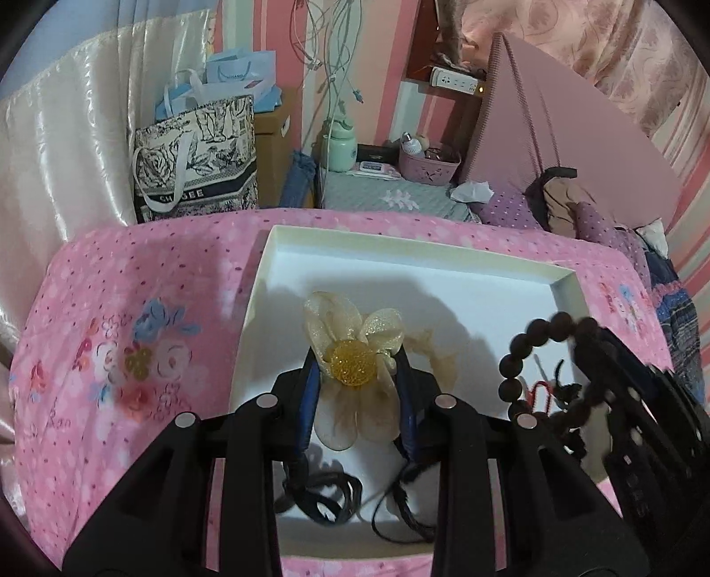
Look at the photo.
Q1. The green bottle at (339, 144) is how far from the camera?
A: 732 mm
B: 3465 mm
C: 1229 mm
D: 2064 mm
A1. A

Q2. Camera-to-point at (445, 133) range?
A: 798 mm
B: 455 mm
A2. A

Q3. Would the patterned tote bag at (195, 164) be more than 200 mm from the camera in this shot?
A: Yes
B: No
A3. A

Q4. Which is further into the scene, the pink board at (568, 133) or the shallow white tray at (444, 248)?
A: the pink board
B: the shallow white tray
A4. A

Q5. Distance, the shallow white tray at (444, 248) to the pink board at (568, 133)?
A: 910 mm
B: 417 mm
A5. A

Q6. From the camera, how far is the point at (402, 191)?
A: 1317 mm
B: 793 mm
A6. B

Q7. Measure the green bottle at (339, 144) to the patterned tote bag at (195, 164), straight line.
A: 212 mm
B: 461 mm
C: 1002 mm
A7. B

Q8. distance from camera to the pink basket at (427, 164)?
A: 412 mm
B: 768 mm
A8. B

